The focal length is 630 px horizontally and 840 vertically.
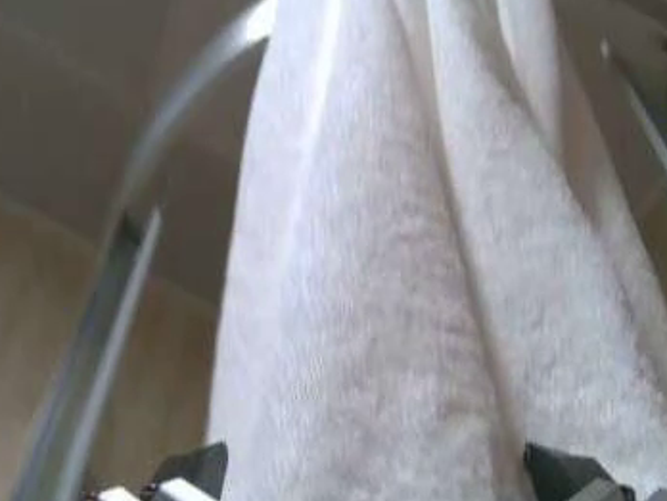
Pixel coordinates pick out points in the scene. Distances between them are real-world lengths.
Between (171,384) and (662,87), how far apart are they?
0.913m

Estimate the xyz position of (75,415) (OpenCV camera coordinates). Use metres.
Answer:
(-0.226, 0.108, 0.549)

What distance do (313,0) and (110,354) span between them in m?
0.312

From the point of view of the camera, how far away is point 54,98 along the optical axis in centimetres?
111.3

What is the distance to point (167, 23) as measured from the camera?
1.040 meters

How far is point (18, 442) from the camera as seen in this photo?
98.0 cm

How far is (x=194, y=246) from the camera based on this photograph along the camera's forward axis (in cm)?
126.0

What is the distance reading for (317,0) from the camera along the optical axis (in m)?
0.513

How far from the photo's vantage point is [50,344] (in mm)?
1104

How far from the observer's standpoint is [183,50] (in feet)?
3.470

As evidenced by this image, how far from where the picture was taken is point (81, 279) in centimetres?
120.8

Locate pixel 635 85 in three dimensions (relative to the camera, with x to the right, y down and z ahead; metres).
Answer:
(0.311, -0.127, 0.636)

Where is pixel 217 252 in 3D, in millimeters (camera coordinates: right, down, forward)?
(-232, 2, 1253)

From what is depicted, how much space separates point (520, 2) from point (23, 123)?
0.943 metres

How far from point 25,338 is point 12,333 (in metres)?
0.023

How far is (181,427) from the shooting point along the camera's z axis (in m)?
1.152
